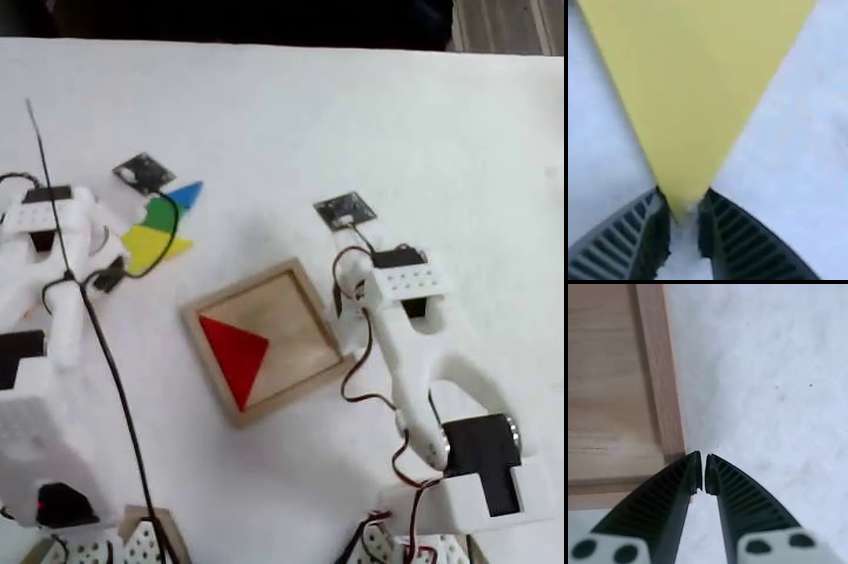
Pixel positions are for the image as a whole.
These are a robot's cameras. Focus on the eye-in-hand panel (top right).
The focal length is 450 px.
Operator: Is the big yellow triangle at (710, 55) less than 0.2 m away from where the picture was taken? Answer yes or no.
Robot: yes
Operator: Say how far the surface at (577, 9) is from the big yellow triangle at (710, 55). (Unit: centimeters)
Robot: ~3.4 cm
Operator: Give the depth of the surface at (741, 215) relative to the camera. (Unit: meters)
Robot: ~0.105 m
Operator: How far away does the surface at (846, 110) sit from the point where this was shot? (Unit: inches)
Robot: ~4.4 in
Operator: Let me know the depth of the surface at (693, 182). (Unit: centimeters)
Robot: ~11.2 cm
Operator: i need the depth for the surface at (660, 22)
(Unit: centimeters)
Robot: ~9.6 cm
